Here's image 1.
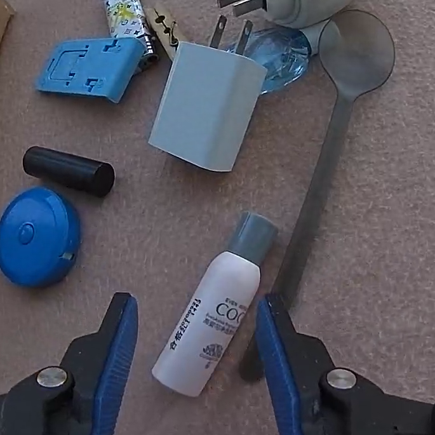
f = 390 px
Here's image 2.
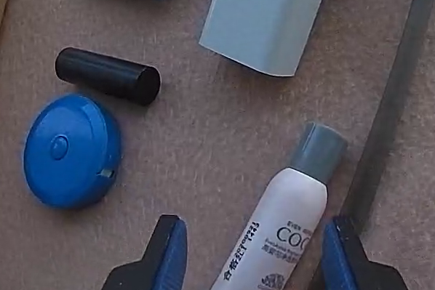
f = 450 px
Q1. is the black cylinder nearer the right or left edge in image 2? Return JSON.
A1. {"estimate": "left"}

